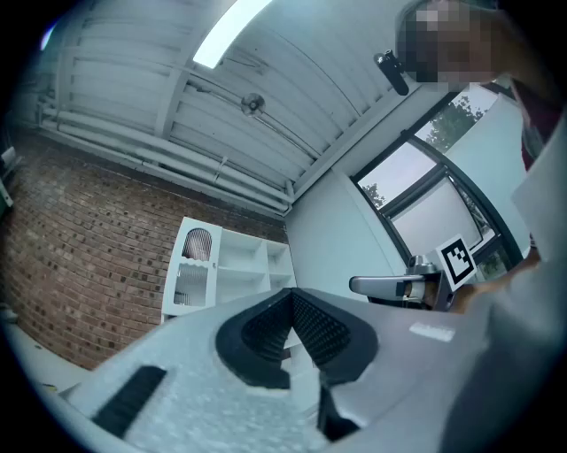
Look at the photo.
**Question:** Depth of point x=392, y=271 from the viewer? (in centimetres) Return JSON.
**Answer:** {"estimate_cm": 83.4}

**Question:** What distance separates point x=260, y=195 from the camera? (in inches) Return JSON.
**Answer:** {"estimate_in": 62.0}

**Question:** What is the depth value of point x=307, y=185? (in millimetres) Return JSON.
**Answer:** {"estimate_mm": 1797}

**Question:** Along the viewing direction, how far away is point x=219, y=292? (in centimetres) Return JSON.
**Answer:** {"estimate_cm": 93.8}

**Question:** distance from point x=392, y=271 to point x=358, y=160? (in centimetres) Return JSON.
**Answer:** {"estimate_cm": 133.8}

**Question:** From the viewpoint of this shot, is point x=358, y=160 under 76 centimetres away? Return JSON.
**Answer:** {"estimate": false}

